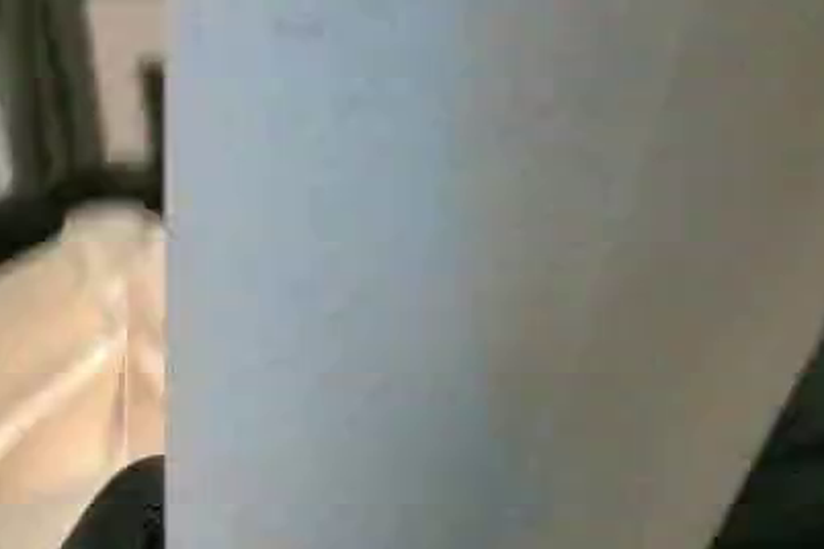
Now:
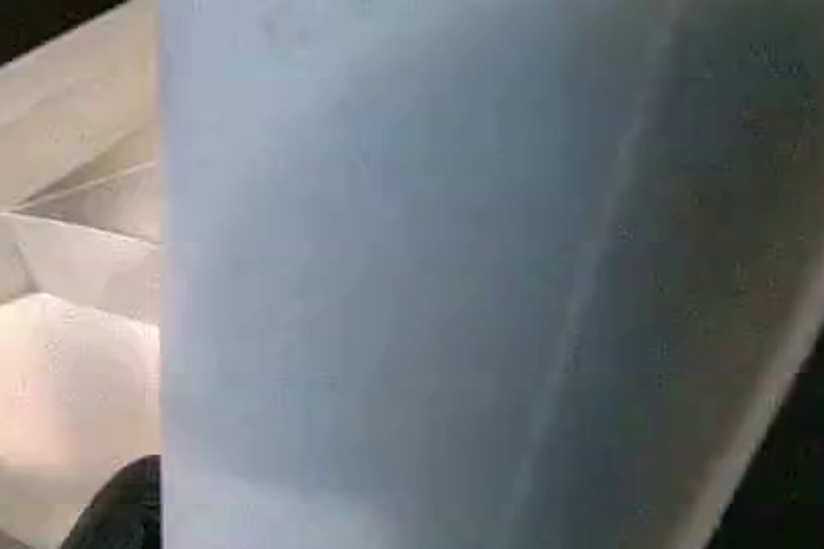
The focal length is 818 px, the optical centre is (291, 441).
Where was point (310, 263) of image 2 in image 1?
out of view
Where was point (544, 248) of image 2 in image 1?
out of view
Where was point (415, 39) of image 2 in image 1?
out of view
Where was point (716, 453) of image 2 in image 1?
on the gripper
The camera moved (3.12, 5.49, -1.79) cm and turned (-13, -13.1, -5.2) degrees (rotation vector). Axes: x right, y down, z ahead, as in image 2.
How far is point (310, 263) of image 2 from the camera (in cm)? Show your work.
Same point in image 1: out of view, so can't triangulate
Depth by eye ≈ 4.7 cm
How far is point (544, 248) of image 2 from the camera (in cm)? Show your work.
Same point in image 1: out of view, so can't triangulate
Depth by eye ≈ 4.3 cm
